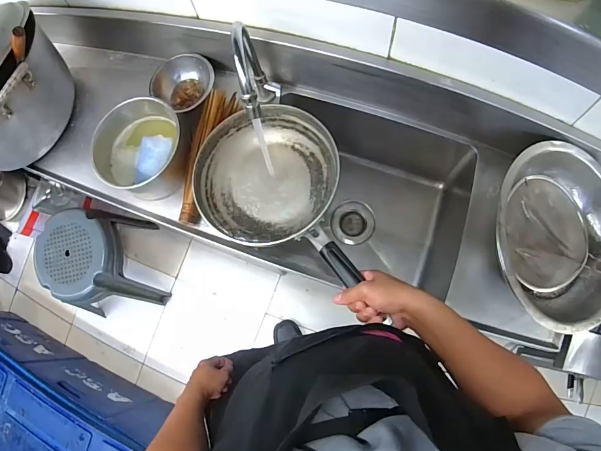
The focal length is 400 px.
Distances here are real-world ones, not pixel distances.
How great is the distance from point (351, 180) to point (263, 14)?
0.523 m

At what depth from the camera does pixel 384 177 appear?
3.515ft

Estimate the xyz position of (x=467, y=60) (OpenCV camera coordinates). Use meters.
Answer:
(0.320, -0.295, 0.658)

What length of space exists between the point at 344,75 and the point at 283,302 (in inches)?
38.79

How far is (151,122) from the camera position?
82.7cm

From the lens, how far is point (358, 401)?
38.2 centimetres

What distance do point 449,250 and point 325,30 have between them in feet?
1.984

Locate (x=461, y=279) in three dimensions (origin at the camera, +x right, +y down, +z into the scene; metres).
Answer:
(0.323, 0.112, 0.758)

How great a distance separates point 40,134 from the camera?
30.32 inches

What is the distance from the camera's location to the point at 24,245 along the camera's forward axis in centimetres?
161.7

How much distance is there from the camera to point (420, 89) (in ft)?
2.407

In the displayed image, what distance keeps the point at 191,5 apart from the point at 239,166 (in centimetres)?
35.4

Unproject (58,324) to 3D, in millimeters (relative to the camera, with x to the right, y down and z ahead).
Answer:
(-1069, 474, 1543)

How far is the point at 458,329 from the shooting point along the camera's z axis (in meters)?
0.510

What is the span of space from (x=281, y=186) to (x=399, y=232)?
0.397 meters

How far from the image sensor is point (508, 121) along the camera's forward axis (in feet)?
2.305

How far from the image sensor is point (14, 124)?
2.195 ft
